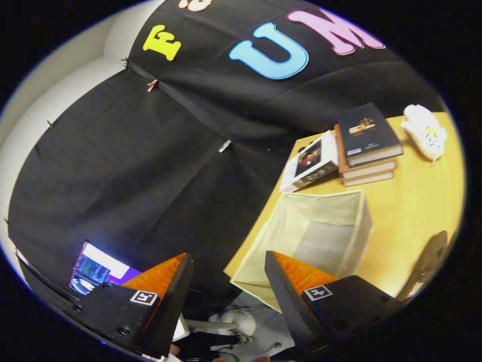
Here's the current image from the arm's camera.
farthest of the black cloth wall at (x=143, y=166) and the cream-coloured fabric storage box at (x=311, y=235)	The black cloth wall.
point (x=223, y=179) depth from viewpoint	98.9 centimetres.
point (x=340, y=140) z-depth	46.1 centimetres.
